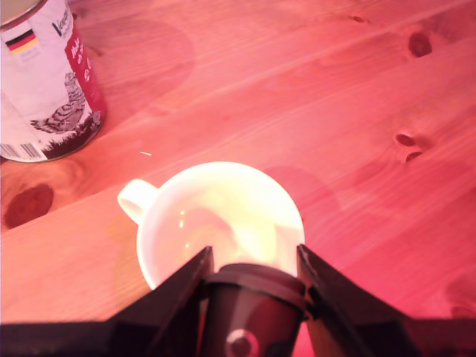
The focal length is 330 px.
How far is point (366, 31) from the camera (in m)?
0.373
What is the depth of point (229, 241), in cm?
21.0
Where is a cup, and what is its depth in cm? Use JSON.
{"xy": [222, 204], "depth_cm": 19.8}
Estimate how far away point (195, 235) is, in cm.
20.5
